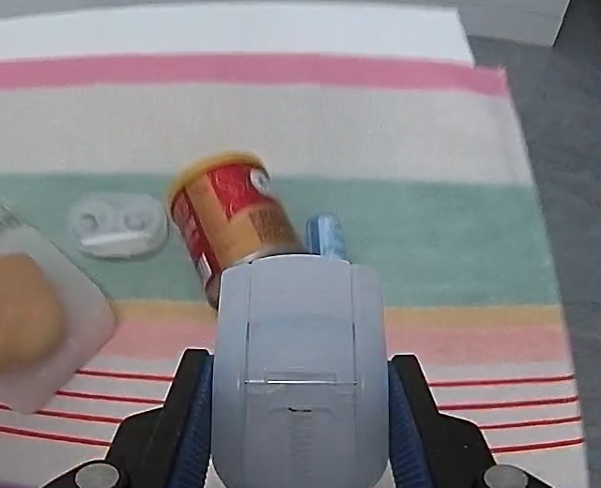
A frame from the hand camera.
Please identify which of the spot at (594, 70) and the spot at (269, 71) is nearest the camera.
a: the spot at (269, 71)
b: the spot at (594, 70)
a: the spot at (269, 71)
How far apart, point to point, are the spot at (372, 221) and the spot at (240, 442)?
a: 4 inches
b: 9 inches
b: 9 inches
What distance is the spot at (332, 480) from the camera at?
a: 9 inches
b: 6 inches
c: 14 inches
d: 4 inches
d: 4 inches
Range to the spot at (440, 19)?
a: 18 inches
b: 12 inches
a: 18 inches
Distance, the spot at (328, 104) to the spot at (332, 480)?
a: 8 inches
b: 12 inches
b: 12 inches
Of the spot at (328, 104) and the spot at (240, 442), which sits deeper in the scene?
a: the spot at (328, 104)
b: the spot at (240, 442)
a: the spot at (328, 104)
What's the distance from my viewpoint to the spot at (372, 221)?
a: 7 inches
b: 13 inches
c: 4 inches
b: 13 inches
